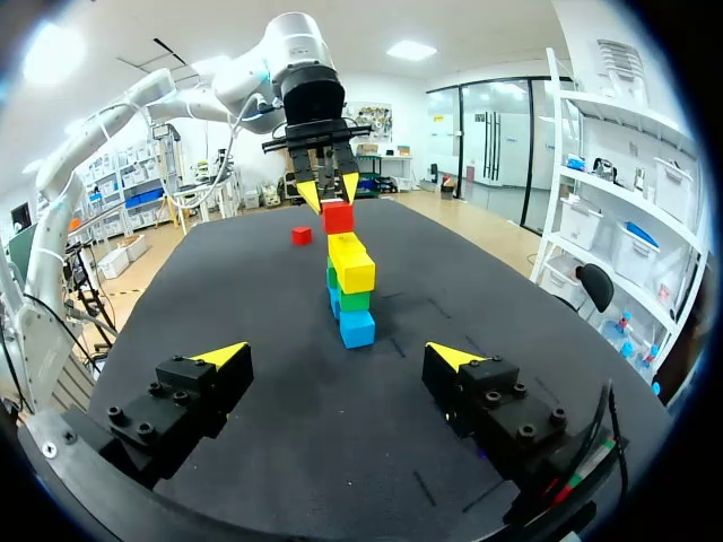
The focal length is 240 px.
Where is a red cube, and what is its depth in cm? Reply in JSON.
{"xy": [337, 213], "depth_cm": 24.5}
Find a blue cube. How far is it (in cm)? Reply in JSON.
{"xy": [357, 326], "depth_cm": 23.0}
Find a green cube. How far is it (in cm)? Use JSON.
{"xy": [353, 302], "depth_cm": 24.3}
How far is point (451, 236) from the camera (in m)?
0.513
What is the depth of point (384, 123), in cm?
414.6
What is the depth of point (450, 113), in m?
3.675
